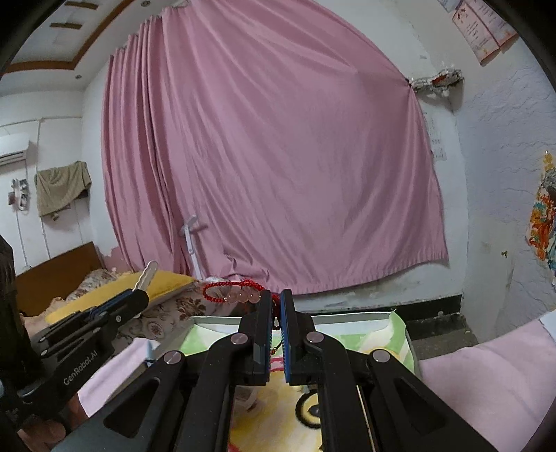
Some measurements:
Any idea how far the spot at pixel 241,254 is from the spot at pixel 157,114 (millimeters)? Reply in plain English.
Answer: 1160 mm or so.
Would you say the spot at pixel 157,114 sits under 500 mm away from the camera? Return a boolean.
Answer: false
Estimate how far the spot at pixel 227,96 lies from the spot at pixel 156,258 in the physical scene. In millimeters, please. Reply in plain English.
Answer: roughly 1283 mm
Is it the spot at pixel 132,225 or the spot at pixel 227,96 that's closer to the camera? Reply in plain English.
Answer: I'd say the spot at pixel 227,96.
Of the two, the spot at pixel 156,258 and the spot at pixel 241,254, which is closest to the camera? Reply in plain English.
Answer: Should be the spot at pixel 241,254.
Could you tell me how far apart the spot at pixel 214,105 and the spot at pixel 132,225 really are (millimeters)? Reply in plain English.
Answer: Best guess: 1182 mm.
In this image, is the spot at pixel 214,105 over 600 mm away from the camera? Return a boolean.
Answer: true
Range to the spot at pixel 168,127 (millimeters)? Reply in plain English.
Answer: It's roughly 1180 mm from the lens.
